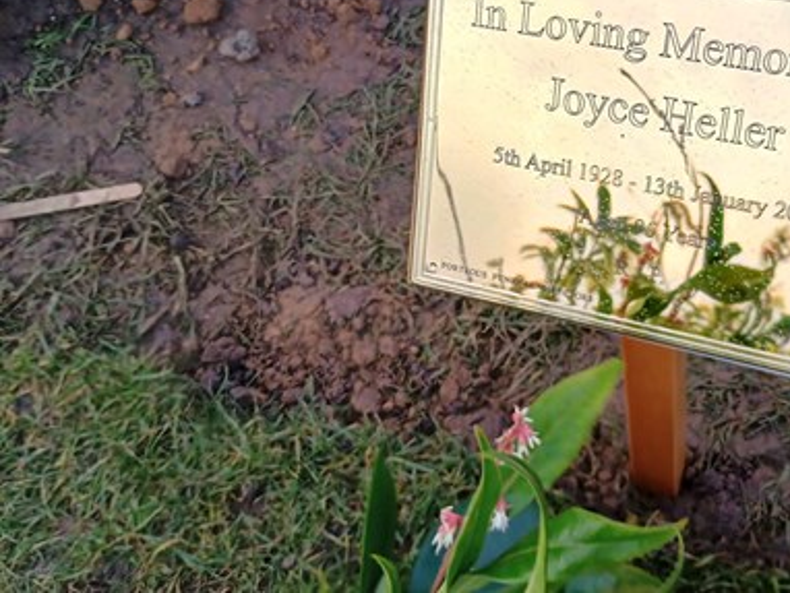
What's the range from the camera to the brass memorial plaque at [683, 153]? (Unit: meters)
0.670 meters
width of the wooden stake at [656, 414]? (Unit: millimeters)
26 millimeters
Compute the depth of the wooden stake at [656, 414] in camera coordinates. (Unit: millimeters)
770 millimeters
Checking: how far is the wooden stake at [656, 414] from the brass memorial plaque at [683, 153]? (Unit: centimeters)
15.3 centimeters
